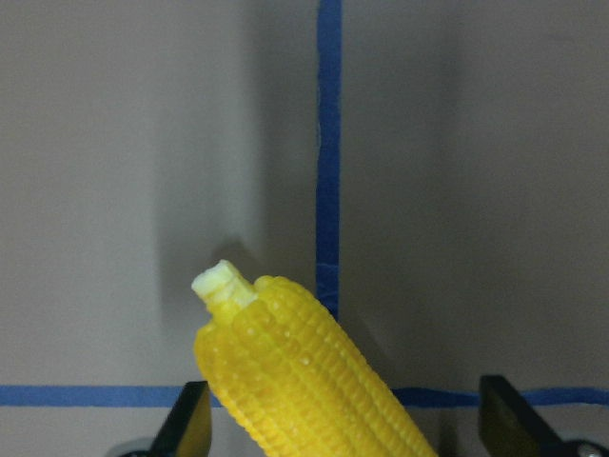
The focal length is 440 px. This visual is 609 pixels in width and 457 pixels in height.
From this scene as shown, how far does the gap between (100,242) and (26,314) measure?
47 mm

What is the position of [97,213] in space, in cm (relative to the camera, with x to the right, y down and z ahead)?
(-8.9, -0.7, 18.7)

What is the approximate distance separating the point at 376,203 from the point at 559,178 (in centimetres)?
7.8

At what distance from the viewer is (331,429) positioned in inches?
5.78

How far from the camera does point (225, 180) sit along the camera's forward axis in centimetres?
18.6

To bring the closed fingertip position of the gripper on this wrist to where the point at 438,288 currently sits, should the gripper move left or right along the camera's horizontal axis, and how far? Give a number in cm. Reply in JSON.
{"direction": "right", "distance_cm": 4.4}

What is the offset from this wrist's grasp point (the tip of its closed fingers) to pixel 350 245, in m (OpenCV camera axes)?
(0.006, -0.051, 0.029)

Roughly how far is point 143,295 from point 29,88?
98mm

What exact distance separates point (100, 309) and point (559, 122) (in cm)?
21.1

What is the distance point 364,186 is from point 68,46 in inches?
5.29

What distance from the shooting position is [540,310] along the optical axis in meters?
0.193

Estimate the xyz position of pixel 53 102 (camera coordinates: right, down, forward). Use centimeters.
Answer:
(-10.4, -5.3, 18.2)

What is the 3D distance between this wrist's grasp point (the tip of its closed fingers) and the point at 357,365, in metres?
0.010

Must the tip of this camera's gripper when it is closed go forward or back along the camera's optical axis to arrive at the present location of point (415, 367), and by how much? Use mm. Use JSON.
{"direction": "forward", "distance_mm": 35}

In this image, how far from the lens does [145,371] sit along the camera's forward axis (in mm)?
195

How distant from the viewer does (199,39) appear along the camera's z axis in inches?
7.06

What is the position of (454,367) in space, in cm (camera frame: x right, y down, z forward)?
(6.5, 6.1, 19.6)

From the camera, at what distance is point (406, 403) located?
0.647ft

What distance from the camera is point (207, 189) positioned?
0.612 ft

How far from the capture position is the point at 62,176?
0.185m

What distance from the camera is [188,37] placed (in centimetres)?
17.9

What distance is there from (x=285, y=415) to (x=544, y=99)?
161mm
